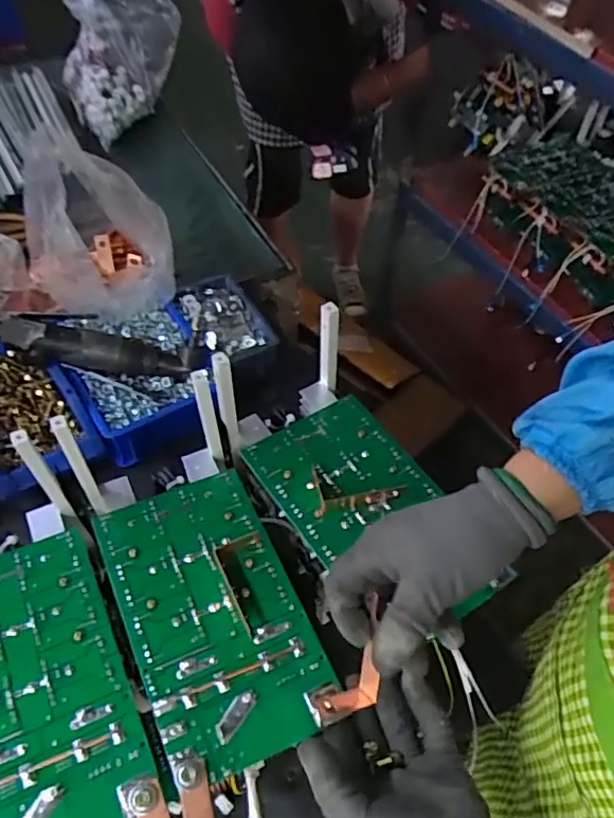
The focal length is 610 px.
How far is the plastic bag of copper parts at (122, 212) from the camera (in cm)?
69.6
